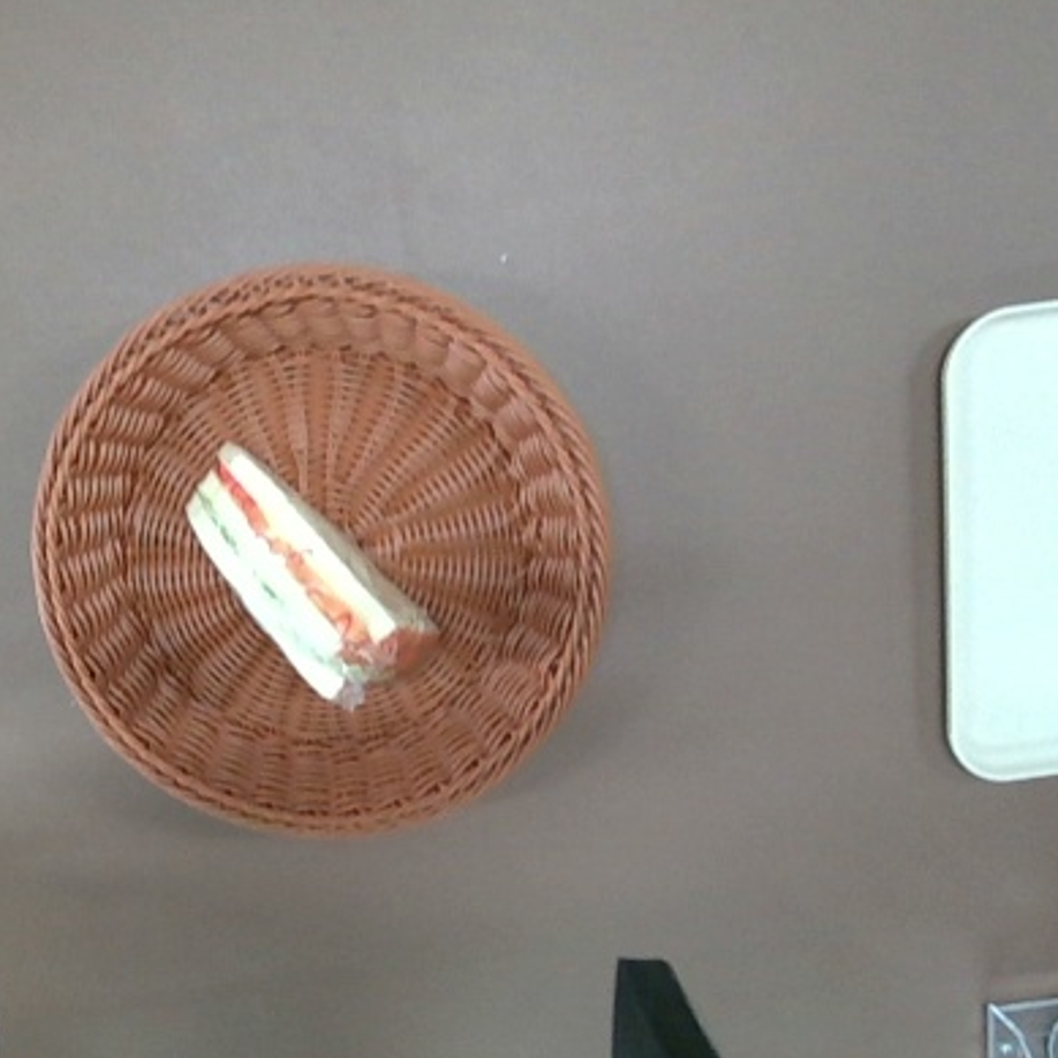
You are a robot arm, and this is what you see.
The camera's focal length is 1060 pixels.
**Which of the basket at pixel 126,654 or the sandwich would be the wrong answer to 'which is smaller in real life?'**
the basket

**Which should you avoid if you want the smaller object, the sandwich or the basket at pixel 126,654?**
the basket

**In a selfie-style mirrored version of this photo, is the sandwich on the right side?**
yes

